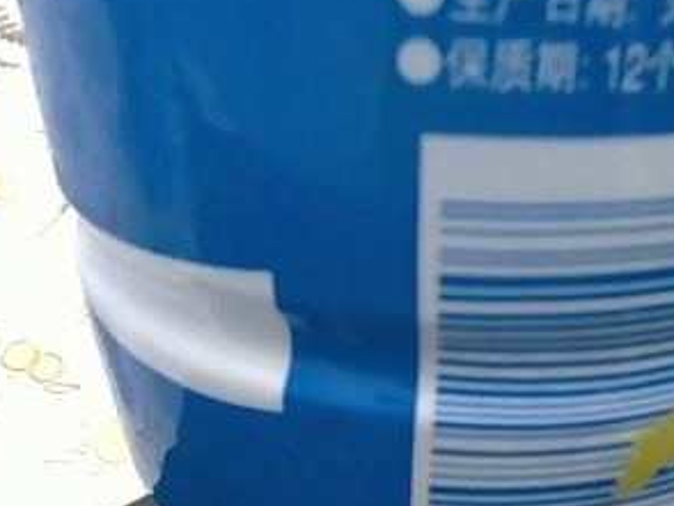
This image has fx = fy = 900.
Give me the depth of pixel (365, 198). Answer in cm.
4.4cm
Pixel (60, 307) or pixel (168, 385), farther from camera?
pixel (60, 307)
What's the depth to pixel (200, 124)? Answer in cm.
4.7cm
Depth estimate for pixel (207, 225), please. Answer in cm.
5.0cm
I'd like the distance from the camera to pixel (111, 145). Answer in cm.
5.2cm
